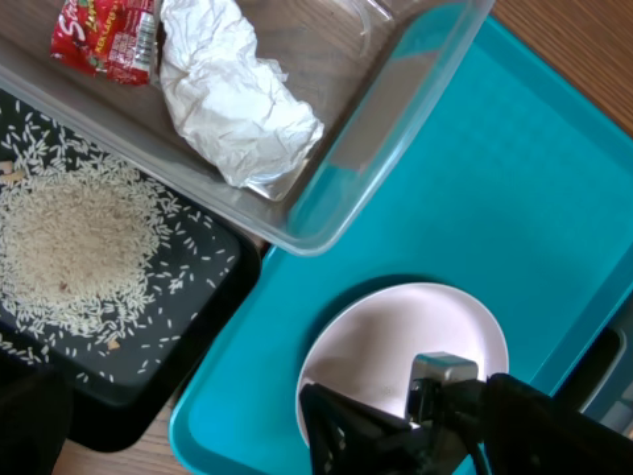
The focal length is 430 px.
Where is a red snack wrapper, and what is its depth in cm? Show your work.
Position in the image: (104, 33)
Edges: (52, 42), (154, 42)
Span in pixels = 154 − 52 = 102 px
Physical span ≈ 5.9 cm
Distance from the camera = focal length × physical span / span in pixels = 430 × 5.9 / 102 = 24.9 cm
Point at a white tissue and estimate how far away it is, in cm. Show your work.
Position in the image: (253, 129)
Edges: (175, 123), (263, 59)
Span in pixels = √((263 − 175)² + (123 − 59)²) = 109 px
Physical span ≈ 6.6 cm
Distance from the camera = focal length × physical span / span in pixels = 430 × 6.6 / 109 = 26.0 cm
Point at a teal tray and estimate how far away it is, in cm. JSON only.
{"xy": [522, 209], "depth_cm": 35.8}
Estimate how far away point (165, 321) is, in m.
0.32
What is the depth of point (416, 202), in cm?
33.9
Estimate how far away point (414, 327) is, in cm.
36.3
